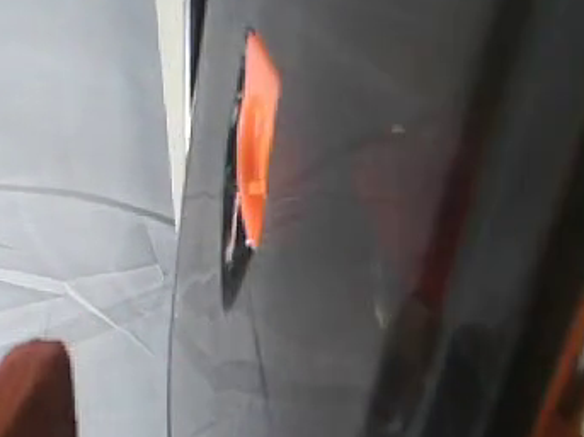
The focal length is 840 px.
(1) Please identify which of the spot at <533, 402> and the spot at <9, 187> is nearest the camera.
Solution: the spot at <533, 402>
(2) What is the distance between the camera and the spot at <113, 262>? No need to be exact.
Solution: 573 millimeters
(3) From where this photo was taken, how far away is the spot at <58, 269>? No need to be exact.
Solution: 560 millimeters
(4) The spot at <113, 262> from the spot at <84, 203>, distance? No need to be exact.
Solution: 47 millimeters
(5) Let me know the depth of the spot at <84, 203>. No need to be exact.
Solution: 555 millimeters
